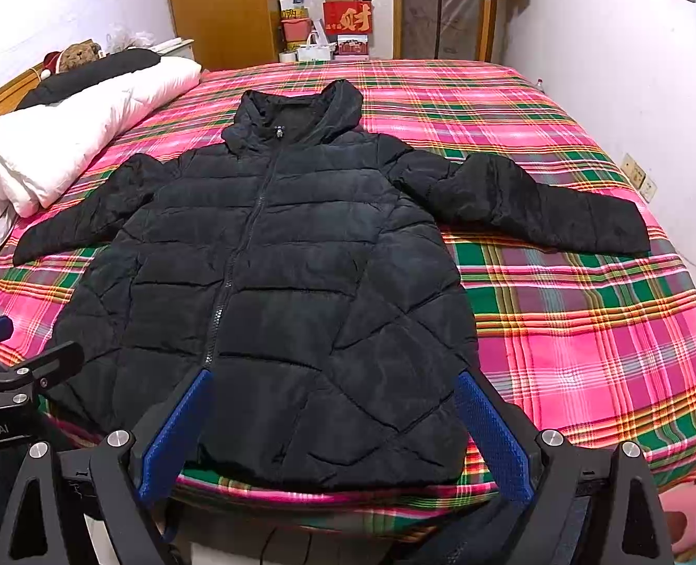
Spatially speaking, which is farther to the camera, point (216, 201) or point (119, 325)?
point (216, 201)

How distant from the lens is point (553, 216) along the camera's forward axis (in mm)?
406

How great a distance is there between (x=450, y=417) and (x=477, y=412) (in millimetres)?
155

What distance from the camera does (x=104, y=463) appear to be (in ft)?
0.178

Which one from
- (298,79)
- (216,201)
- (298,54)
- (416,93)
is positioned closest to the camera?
(216,201)

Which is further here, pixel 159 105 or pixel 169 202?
pixel 159 105

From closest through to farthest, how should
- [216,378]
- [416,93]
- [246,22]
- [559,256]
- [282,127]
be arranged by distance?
[216,378], [559,256], [282,127], [416,93], [246,22]

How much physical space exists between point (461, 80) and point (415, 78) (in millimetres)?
161

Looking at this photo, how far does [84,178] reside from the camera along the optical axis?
0.617 meters

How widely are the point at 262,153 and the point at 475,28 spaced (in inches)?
124.99

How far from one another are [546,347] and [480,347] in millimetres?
84

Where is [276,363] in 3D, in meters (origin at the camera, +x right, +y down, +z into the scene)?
(-0.065, 0.073, 0.279)

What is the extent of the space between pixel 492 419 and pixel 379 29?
306.0 cm

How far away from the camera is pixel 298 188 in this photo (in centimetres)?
44.8

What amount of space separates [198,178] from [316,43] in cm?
237.0

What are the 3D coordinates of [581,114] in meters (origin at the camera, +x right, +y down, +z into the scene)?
(1.323, -0.937, 1.240)

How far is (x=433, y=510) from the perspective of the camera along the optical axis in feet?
0.691

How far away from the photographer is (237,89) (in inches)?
36.88

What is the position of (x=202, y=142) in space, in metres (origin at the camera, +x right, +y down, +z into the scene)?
(-0.341, -0.333, 0.647)

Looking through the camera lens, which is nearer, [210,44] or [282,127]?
[282,127]

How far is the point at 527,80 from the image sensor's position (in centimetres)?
84.8

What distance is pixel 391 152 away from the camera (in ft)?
1.617

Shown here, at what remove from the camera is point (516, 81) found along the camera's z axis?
82.9 cm
